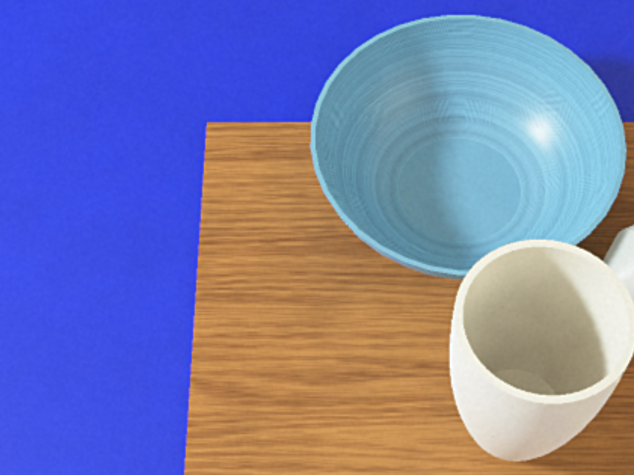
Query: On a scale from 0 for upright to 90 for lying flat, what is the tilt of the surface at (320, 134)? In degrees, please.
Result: 24
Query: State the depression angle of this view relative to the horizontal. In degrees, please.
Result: 60
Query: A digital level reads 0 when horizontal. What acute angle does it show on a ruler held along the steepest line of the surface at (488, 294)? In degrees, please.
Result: 87
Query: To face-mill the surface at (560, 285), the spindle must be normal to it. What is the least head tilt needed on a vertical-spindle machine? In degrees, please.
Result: 87
